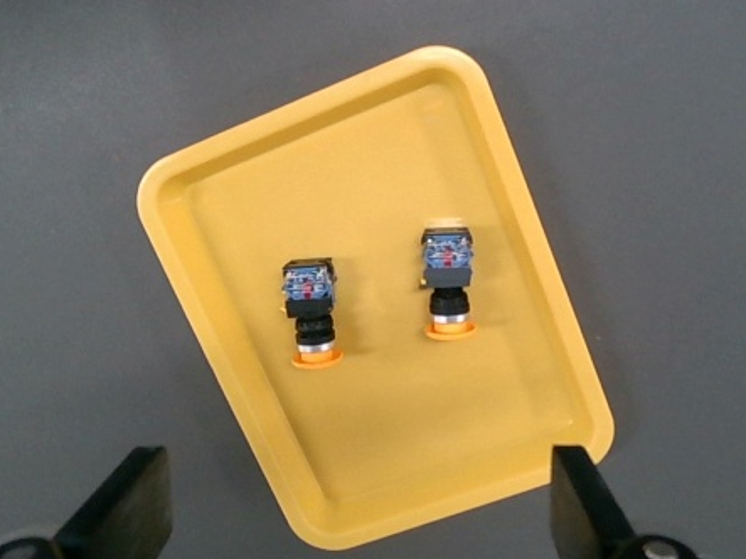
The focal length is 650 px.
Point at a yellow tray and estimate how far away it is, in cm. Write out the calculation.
Position in the image: (416, 431)
Opposite edges: (294, 103), (467, 509)
Size in pixels = sqrt((467 - 294)**2 + (509 - 103)**2) = 441 px
Real size ~ 33.2 cm
Depth = focal length * real size / size in pixels = 650 * 33.2 / 441 = 48.9 cm
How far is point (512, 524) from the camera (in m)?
0.536
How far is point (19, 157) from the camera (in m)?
0.502
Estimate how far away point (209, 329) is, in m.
0.485
